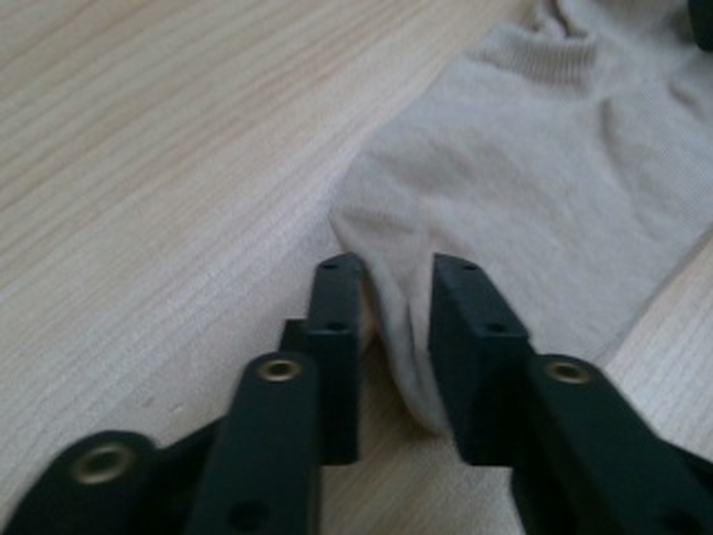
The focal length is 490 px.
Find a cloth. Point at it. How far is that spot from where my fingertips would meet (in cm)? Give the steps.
Where the fingertips would meet: pixel (389, 300), depth ≈ 11.4 cm
Cloth: pixel (553, 170), depth ≈ 12.1 cm
Forward = object depth - fingertip depth = 12.1 - 11.4 = 0.7 cm
Right of the fingertips ≈ 4.2 cm
Down from the fingertips ≈ -3.2 cm
Straight-line distance = √(forward² + right² + down²) = √(0.7² + 4.2² + (-3.2)²) = 5.3 cm
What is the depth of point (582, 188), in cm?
12.1
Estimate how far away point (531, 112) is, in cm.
13.8
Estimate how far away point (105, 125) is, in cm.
14.4
